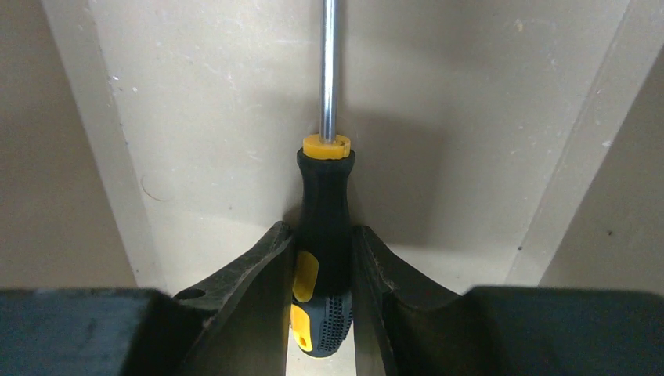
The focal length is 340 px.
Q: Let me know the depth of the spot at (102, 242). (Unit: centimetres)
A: 14.4 cm.
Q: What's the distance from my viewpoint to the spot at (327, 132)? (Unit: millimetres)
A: 117 mm.
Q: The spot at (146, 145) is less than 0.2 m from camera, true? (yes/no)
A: Yes.
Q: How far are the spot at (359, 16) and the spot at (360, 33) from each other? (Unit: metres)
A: 0.005 m.
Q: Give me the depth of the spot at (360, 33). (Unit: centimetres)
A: 10.4 cm.
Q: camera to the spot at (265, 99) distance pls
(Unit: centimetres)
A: 11.9 cm.
